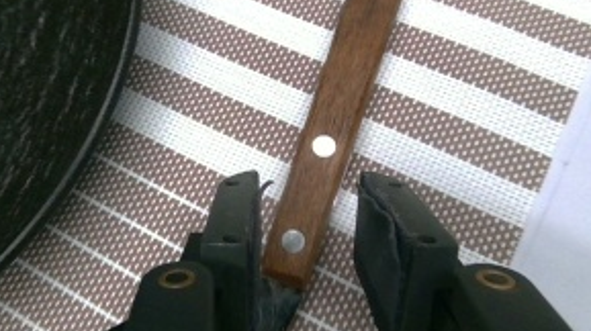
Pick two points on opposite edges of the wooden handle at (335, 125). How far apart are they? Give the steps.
Actual size ~ 1.4 cm
Edges: (307, 116), (356, 132)
Size in pixels = sqrt((356 - 307)**2 + (132 - 116)**2) = 52 px
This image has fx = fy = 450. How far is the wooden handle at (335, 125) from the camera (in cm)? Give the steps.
Distance from the camera = focal length * actual size / size in pixels = 450 * 1.4 / 52 = 12.1 cm
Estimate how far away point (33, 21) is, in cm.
13.4
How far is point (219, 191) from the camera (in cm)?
9.6
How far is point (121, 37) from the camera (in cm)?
11.7
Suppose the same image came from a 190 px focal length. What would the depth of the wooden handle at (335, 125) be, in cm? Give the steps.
Distance from the camera = focal length * actual size / size in pixels = 190 * 1.4 / 52 = 5.1 cm
